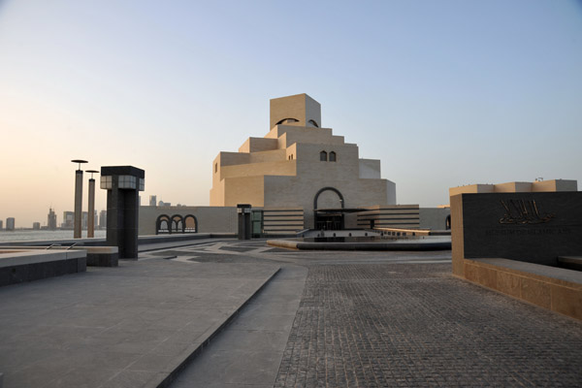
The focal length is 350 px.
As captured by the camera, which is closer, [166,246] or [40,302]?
[40,302]

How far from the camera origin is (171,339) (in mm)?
4793

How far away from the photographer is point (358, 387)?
371 centimetres

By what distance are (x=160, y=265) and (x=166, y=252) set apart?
663 cm

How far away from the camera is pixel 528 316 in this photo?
6371 mm

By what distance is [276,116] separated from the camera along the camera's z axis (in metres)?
70.0

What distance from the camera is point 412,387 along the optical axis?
12.2 ft

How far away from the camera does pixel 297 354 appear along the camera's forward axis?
4.66 meters

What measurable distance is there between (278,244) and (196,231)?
29.5m

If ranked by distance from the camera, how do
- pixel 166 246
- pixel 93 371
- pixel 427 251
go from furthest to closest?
pixel 166 246 > pixel 427 251 > pixel 93 371

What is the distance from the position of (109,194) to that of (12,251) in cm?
484

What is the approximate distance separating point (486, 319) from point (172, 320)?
5.39 metres

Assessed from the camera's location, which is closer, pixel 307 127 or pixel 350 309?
pixel 350 309

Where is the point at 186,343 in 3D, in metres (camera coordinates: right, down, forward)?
(-1.38, 1.98, 4.64)

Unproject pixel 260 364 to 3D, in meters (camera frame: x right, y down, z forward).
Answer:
(-0.38, 2.11, 4.36)

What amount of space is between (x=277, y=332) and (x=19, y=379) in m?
3.29

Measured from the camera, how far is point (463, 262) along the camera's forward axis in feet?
35.3

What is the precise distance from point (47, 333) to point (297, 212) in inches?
1881

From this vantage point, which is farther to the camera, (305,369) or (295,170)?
(295,170)

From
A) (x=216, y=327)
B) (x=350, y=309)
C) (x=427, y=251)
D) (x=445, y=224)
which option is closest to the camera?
(x=216, y=327)

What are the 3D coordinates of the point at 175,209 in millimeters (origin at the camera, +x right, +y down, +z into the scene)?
(-16742, 2171, 50719)

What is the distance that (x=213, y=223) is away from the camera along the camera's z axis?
51.4 meters

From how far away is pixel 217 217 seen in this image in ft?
169
